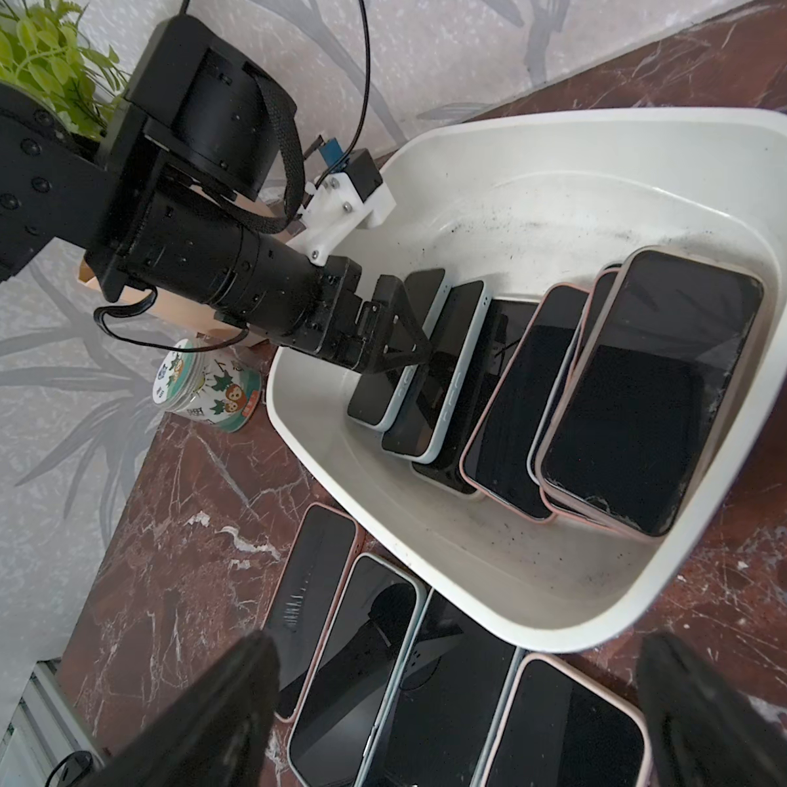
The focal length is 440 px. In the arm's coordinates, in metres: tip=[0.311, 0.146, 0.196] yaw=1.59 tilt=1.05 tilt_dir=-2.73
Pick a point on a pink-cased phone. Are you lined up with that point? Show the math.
Pink-cased phone: at (560, 665)
Spot straight below the gripper: (611, 644)
Offset right in the picture ≈ -0.050 m
Offset up in the picture ≈ -0.010 m
Picture right, in the arm's axes = (cos(yaw), sin(yaw)) = (cos(1.59), sin(1.59)) = (-0.019, 1.000)
Picture up, in the arm's axes = (-sin(yaw), cos(yaw)) = (-1.000, -0.019)
Move = offset right × picture right + offset up × picture up = -0.050 × (-0.019, 1.000) + (-0.010) × (-1.000, -0.019) = (0.011, -0.050) m
Goal = tip + move = (0.311, 0.146) + (0.011, -0.050) = (0.322, 0.096) m
Distance to move = √(0.011² + (-0.050)²) = 0.051 m
Lined up (within 0.02 m)? 0.051 ≥ 0.02, so no
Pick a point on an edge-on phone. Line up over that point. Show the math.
Edge-on phone: at (333, 742)
Spot straight below the gripper: (611, 644)
Offset right in the picture ≈ -0.222 m
Offset up in the picture ≈ -0.060 m
Picture right, in the arm's axes = (cos(yaw), sin(yaw)) = (cos(1.59), sin(1.59)) = (-0.019, 1.000)
Picture up, in the arm's axes = (-sin(yaw), cos(yaw)) = (-1.000, -0.019)
Move = offset right × picture right + offset up × picture up = -0.222 × (-0.019, 1.000) + (-0.060) × (-1.000, -0.019) = (0.064, -0.221) m
Goal = tip + move = (0.311, 0.146) + (0.064, -0.221) = (0.375, -0.075) m
Distance to move = √(0.064² + (-0.221)²) = 0.230 m
Already lined up (within 0.02 m)? 0.230 ≥ 0.02, so no
